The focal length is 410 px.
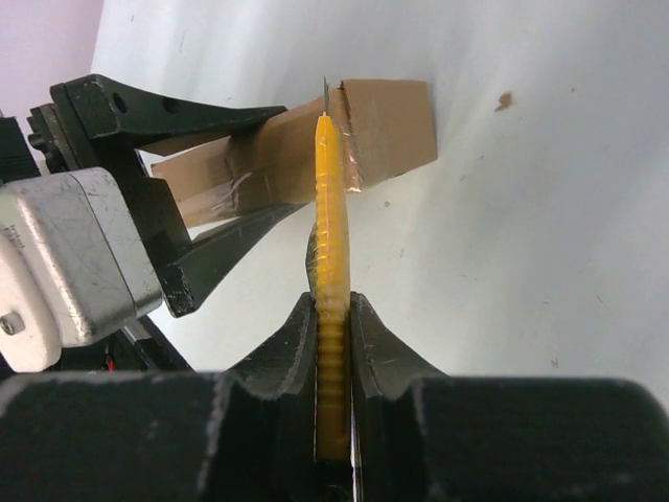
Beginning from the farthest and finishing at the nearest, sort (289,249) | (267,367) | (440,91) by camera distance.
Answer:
(289,249) → (440,91) → (267,367)

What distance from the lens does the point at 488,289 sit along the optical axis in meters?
0.24

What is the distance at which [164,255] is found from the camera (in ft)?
0.63

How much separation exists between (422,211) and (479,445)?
249 millimetres

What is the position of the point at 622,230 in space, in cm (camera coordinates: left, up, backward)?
(-14.3, 1.2, -20.4)

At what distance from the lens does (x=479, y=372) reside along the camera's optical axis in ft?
0.81

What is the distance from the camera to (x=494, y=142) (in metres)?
0.24

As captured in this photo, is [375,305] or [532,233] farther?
[375,305]

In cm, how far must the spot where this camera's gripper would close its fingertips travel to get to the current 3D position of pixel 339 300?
2.4

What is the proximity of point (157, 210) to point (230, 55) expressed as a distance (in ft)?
0.87

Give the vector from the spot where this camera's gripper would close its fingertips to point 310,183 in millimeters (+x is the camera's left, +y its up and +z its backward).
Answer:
(14, 54, -65)

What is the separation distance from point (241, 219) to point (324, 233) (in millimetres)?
109

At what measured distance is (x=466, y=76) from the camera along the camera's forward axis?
0.25 meters

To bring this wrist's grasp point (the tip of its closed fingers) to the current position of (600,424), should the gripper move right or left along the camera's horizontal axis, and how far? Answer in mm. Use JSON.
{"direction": "right", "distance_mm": 22}

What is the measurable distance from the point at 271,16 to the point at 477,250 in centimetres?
28.3

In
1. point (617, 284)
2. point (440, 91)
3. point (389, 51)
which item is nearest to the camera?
point (617, 284)

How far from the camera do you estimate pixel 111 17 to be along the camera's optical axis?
57.4cm

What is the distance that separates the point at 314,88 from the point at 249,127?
0.12 metres

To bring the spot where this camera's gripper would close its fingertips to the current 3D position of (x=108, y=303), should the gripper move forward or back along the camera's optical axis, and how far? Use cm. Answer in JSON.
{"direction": "back", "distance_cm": 4.8}

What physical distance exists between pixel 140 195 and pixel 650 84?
250 mm

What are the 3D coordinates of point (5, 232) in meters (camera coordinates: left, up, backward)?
(0.075, 0.005, -0.091)

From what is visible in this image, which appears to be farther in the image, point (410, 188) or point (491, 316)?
point (410, 188)

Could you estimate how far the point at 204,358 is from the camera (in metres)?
0.43

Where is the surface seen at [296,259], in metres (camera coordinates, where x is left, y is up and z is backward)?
(0.036, -0.005, -0.344)

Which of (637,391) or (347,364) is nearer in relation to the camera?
(637,391)

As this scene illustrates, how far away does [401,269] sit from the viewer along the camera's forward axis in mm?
282

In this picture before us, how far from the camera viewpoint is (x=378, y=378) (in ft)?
0.24
